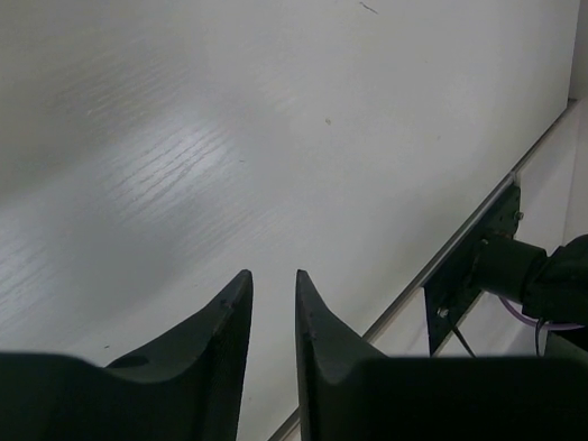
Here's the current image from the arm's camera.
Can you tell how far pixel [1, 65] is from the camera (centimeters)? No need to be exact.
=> 15
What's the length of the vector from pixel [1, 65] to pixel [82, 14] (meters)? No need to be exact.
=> 0.03
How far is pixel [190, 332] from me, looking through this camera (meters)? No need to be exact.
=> 0.09
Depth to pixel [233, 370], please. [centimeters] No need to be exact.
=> 10
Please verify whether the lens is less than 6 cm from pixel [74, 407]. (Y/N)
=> Y.
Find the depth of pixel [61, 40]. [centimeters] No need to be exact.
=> 16
